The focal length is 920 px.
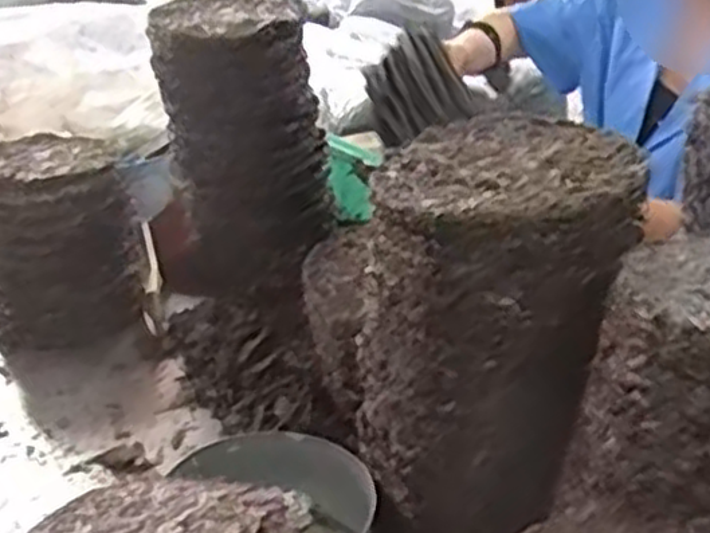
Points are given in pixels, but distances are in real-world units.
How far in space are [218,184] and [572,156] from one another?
2.226 feet

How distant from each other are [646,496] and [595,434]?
50mm

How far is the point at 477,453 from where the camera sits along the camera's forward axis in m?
0.72

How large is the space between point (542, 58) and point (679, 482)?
1070 millimetres

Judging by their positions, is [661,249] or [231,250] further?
[231,250]

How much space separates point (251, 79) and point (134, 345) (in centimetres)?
38.7

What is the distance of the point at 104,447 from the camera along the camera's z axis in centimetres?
104.3

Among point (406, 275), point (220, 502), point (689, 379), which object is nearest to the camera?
point (689, 379)

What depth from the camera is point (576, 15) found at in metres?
1.42

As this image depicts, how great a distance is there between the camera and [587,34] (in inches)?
55.83

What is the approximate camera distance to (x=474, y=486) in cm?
73.0

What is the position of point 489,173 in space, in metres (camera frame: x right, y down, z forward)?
(0.102, -0.070, 0.700)

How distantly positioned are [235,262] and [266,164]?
0.15 meters

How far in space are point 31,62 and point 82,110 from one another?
12.3 cm

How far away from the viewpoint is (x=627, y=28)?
1350 millimetres

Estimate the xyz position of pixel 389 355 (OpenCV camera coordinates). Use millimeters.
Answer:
(28, 70, 742)

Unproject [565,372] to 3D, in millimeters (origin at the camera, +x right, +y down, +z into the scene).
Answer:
(155, 78, 689)

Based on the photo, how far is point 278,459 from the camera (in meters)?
0.89

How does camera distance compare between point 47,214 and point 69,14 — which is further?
point 69,14

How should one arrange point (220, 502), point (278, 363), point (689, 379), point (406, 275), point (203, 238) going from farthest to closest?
point (203, 238) → point (278, 363) → point (406, 275) → point (220, 502) → point (689, 379)

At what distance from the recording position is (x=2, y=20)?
1.62 metres

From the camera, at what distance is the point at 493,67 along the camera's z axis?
1.41 metres

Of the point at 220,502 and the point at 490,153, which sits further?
the point at 490,153
